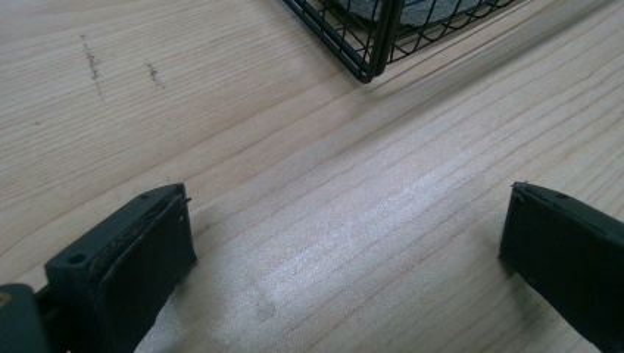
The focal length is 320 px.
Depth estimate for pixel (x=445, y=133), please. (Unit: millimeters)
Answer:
116 millimeters
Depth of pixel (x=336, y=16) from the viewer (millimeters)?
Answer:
146 millimeters
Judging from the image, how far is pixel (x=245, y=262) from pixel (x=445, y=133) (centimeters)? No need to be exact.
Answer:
8 centimeters
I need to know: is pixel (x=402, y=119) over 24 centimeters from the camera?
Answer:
no
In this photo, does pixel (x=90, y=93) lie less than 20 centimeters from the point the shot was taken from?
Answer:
yes
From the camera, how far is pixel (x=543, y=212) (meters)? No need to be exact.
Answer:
0.07 meters
